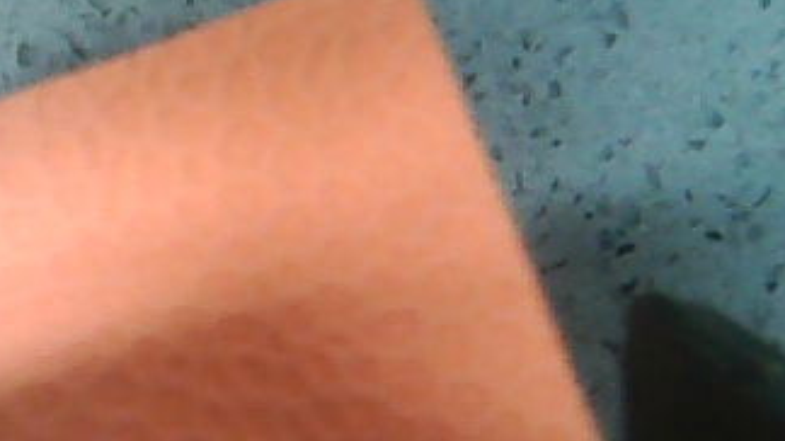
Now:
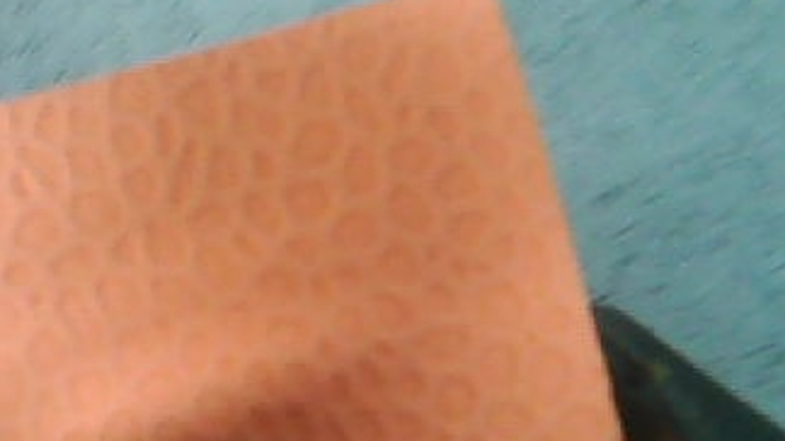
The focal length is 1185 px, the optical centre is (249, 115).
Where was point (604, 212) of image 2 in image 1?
hidden
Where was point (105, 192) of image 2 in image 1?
moved
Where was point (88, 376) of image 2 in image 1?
moved
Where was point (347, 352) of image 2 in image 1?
moved
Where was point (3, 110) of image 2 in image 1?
moved
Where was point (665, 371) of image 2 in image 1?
on the gripper
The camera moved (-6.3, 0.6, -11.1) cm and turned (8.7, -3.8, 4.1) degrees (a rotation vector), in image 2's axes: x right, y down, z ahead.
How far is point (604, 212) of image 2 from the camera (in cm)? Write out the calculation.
Match in image 1: hidden, so can't triangulate
Depth by eye ≈ 26.5 cm
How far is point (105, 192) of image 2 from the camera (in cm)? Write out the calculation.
Match in image 1: it moved, so can't triangulate
Depth by eye ≈ 9.3 cm
